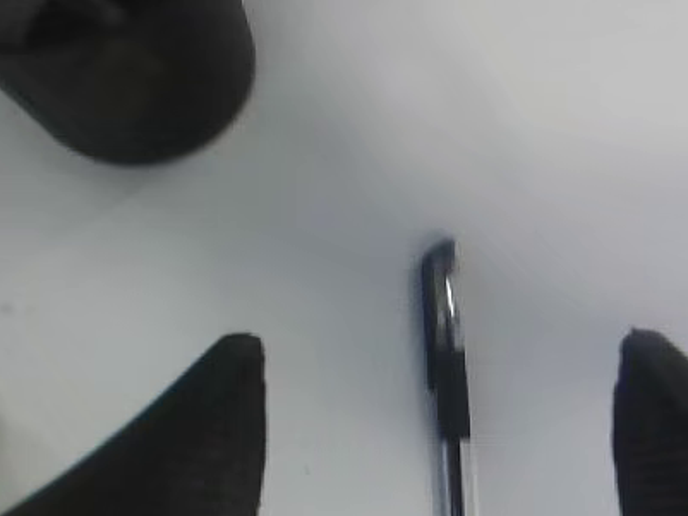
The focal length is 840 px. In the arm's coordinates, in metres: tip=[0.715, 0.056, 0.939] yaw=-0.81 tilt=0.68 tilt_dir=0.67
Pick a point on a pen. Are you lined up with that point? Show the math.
Pen: pixel (448, 381)
Where the gripper would land if it went straight down: (396, 419)
Error right in the picture ~ 0.017 m
Error up in the picture ~ 0.012 m
Picture right, in the arm's axes = (cos(yaw), sin(yaw)) = (cos(-0.81), sin(-0.81)) = (0.689, -0.724)
Picture up, in the arm's axes = (-sin(yaw), cos(yaw)) = (0.724, 0.689)
Move = error right * picture right + error up * picture up = 0.017 * (0.689, -0.724) + 0.012 * (0.724, 0.689) = (0.020, -0.004) m
Goal = tip + move = (0.715, 0.056) + (0.020, -0.004) = (0.735, 0.052) m
Length of the move = sqrt(0.020**2 + (-0.004)**2) = 0.02040 m
Lined up (within 0.02 m)? 0.02040 >= 0.02, so no
